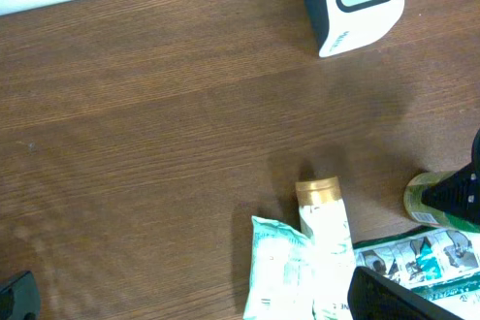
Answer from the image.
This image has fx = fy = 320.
How far does the small barcode at pixel <424, 217> sit to either side of the jaws? right by 0.264 m
What's the distance from my viewpoint to the small barcode at pixel <424, 217>? 0.359 m
